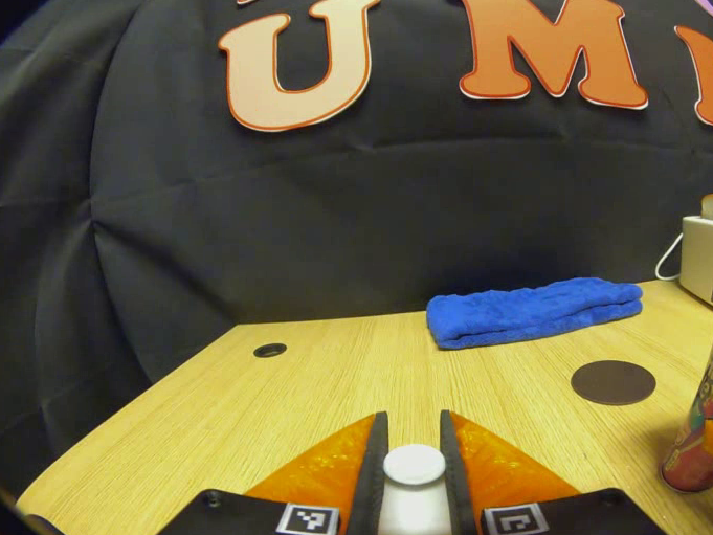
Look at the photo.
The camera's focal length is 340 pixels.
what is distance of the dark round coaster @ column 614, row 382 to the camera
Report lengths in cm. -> 25.5 centimetres.
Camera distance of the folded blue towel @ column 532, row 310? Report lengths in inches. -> 18.3 inches.
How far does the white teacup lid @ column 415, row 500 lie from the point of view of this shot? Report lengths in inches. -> 3.2 inches.
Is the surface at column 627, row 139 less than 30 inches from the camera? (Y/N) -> Y.
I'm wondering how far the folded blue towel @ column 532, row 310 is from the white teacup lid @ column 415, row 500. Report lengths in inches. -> 18.1 inches.
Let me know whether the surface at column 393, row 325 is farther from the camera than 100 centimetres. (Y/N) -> N.
